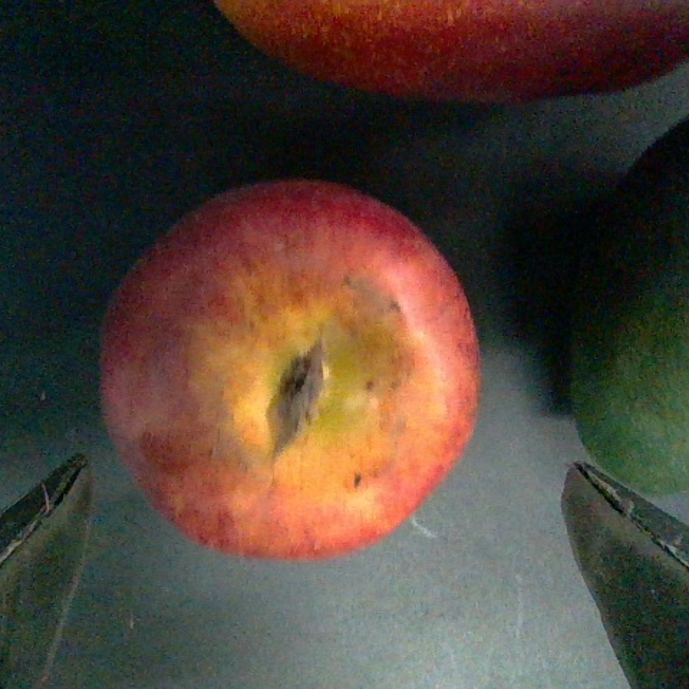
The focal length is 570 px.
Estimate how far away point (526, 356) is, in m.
0.150
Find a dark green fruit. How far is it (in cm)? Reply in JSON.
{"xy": [669, 317], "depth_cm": 10.3}
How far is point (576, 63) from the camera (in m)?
0.090
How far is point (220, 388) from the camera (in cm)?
8.2
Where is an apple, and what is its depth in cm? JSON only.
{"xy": [290, 365], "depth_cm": 8.2}
